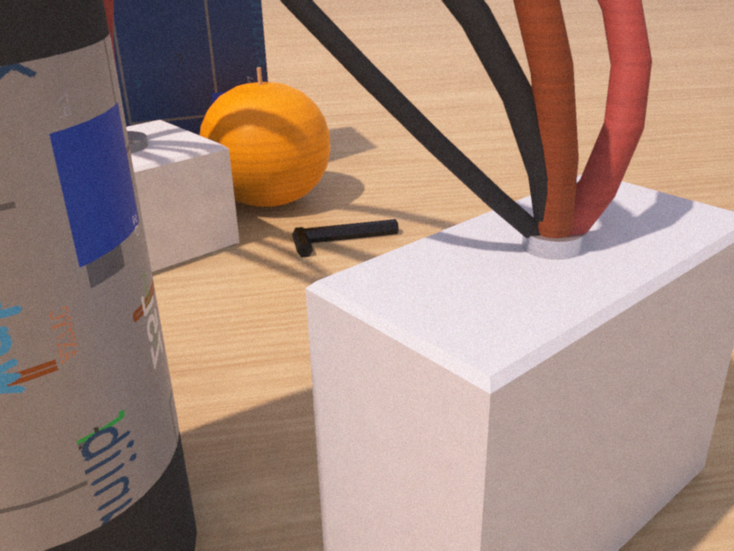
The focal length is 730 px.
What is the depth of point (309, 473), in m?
0.251
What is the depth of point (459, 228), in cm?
20.3
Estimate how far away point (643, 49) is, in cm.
18.1
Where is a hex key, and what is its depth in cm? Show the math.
Pixel: (340, 233)
Edge pixels: (294, 243), (398, 230)
Apparent size = sqrt((398 - 294)**2 + (243 - 230)**2) = 105 px
Actual size ~ 6.3 cm
Distance = focal length * actual size / apparent size = 730 * 6.3 / 105 = 43.8 cm
